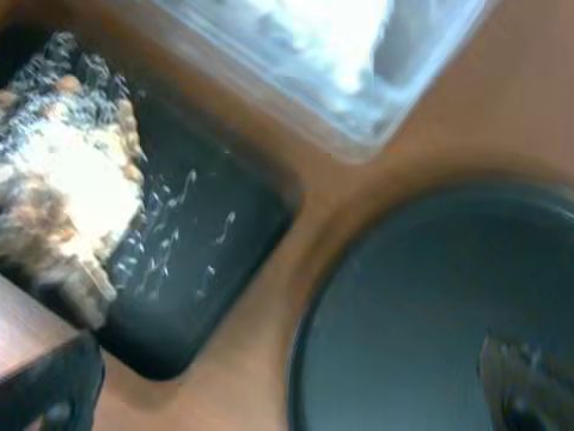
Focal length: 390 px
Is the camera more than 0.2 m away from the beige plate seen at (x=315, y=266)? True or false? This image doesn't seem to have a beige plate in it.
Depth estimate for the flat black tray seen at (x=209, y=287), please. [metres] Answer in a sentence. The range from the camera to the flat black tray seen at (x=209, y=287) is 0.327 m.
